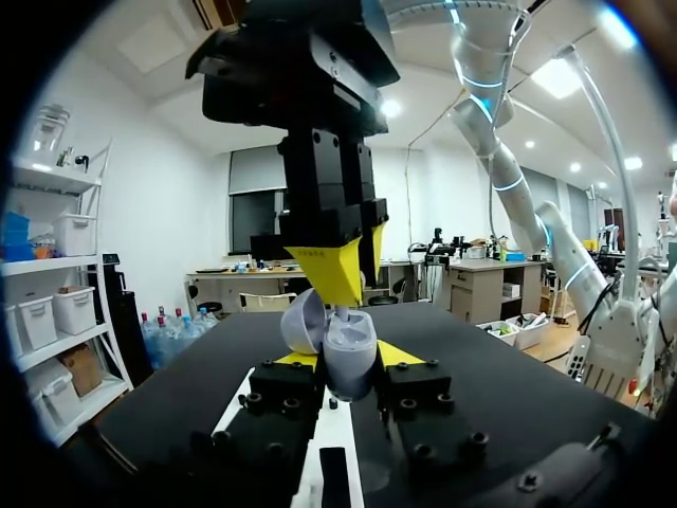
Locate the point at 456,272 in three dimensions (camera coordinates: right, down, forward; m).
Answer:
(0.982, 0.128, 1.866)

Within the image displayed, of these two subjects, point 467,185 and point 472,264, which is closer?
point 472,264

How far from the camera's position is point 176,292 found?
1.942 meters

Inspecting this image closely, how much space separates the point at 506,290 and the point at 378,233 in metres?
2.191

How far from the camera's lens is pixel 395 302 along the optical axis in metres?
1.995

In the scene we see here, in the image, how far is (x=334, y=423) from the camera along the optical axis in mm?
202

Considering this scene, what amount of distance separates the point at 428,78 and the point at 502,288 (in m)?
1.996

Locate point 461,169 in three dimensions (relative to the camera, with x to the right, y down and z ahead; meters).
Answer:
(1.707, -1.340, 2.872)

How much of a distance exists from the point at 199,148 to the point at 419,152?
10.553 ft

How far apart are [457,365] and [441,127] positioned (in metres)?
2.958

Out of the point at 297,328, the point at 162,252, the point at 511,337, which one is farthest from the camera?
the point at 162,252

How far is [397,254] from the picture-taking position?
2.981 metres

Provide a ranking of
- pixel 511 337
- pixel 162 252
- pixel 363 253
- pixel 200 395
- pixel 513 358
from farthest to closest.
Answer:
pixel 162 252 > pixel 511 337 > pixel 513 358 > pixel 200 395 > pixel 363 253

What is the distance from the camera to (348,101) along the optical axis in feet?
0.214

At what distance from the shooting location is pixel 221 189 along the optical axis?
111.26 inches

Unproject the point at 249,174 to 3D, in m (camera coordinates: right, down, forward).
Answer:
(-1.469, -1.244, 2.887)

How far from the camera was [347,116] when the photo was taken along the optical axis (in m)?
0.077

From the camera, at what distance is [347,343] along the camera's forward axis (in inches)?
3.73

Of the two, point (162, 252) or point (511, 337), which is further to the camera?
point (162, 252)

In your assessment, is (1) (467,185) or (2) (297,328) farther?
(1) (467,185)

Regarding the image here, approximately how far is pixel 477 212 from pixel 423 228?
92.4 centimetres

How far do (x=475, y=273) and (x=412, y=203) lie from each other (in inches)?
66.53

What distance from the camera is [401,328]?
1.682ft
